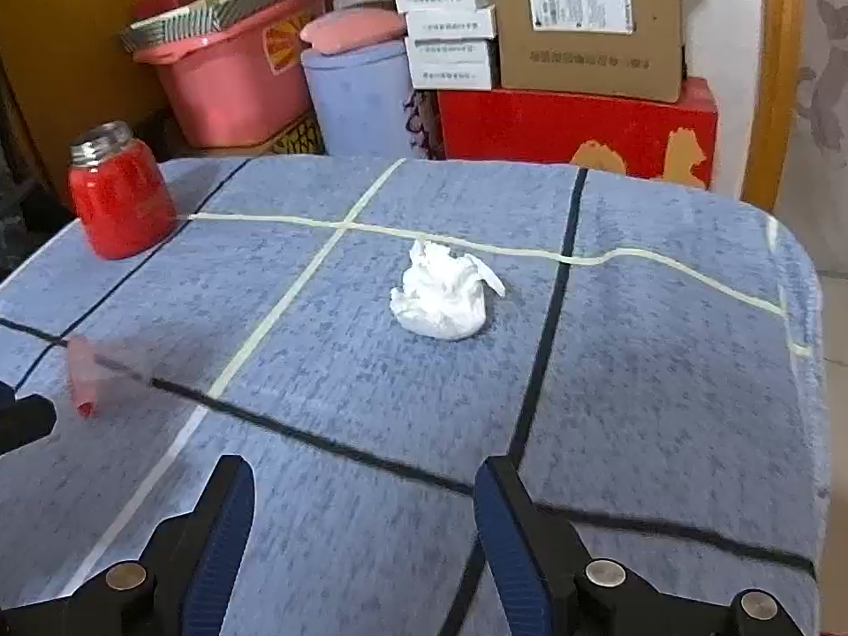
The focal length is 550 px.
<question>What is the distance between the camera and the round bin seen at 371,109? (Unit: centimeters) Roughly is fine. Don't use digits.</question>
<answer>Seventy-six centimetres.</answer>
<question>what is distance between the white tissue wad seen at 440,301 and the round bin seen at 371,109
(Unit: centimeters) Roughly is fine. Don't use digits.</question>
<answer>Fifty-eight centimetres.</answer>
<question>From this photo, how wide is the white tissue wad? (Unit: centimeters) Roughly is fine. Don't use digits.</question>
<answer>Five centimetres.</answer>
